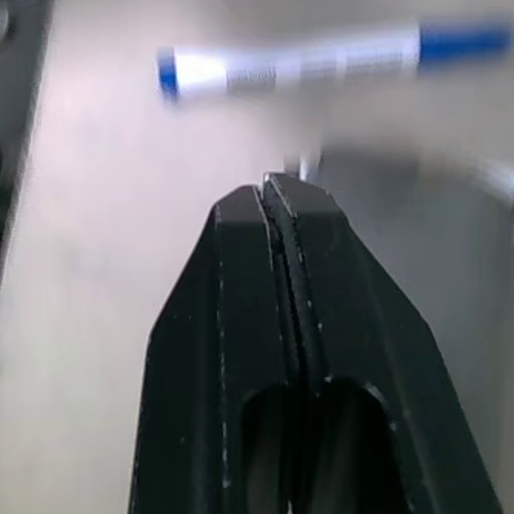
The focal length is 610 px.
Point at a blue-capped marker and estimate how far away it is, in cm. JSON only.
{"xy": [410, 48], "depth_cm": 19.6}
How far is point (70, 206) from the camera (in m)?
0.189
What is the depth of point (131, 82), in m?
0.215
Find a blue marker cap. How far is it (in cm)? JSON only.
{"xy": [482, 40], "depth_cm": 19.1}
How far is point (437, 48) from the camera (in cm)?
19.3
